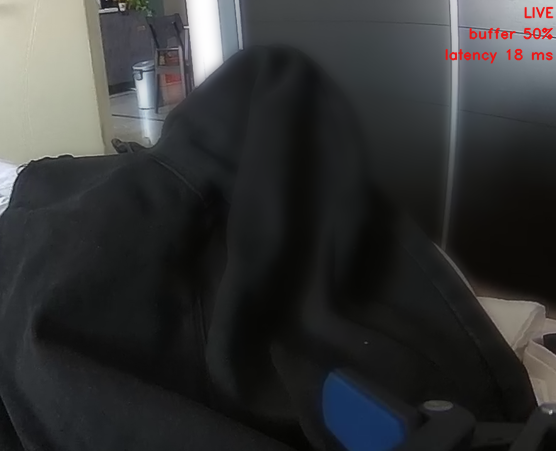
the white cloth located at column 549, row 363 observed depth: 0.435 m
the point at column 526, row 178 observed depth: 1.522 m
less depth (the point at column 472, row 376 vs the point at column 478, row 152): The point at column 472, row 376
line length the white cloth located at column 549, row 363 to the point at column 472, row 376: 0.191 m
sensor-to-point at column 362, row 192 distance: 0.393 m
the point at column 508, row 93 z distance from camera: 1.466 m
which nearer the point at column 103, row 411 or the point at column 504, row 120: The point at column 103, row 411
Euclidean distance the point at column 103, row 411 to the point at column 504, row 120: 1.500 m
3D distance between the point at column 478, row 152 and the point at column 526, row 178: 0.178 m
